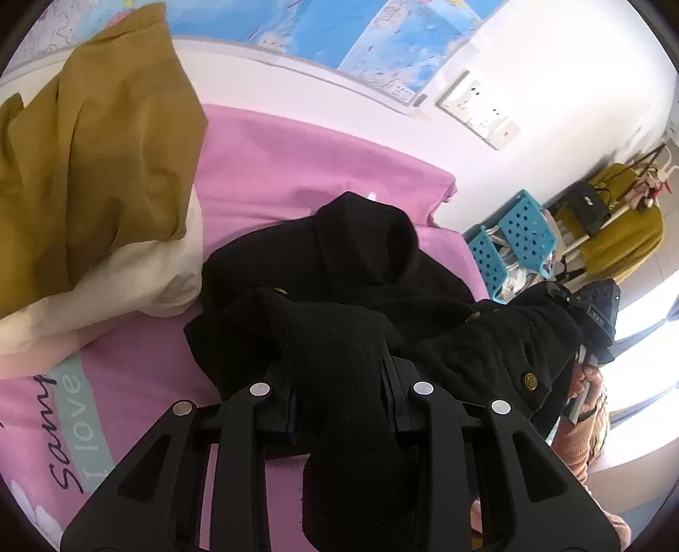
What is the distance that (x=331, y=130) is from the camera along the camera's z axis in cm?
33.0

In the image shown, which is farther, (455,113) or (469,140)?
(469,140)

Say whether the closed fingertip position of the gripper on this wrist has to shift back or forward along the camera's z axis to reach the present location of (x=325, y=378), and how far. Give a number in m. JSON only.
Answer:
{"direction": "back", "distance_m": 0.049}

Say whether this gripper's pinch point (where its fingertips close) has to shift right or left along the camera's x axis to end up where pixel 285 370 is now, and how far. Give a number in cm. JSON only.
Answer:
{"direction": "left", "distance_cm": 2.0}

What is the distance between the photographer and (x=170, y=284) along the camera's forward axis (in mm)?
156

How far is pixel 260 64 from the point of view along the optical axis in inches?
8.03

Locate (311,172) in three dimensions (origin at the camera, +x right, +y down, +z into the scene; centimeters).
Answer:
(-4.5, -15.6, 37.1)

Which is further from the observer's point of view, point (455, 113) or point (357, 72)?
point (455, 113)

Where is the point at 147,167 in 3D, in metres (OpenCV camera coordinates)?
(-0.109, -0.061, 0.109)

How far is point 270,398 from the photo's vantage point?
75mm

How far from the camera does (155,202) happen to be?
0.122m

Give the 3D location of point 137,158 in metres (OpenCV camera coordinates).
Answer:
(-0.108, -0.062, 0.098)

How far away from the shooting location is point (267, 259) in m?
0.238

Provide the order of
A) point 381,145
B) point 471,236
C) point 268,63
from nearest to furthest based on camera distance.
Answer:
1. point 268,63
2. point 381,145
3. point 471,236

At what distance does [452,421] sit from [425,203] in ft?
1.782

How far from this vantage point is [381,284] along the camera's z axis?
0.281 m

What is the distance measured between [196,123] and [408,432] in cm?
19.2

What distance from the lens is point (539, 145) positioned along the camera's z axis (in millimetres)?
462

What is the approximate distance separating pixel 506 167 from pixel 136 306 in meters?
0.746

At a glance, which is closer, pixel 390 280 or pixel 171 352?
pixel 171 352

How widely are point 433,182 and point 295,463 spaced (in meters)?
0.531

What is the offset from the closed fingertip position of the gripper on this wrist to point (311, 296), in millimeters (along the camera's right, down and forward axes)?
(-27, -16, 116)

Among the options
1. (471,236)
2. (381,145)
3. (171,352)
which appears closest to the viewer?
(171,352)

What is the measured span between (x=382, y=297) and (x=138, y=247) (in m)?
0.223

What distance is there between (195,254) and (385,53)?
0.991 ft

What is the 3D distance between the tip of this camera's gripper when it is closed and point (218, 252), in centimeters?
15.0

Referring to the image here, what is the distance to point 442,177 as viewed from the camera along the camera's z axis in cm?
49.8
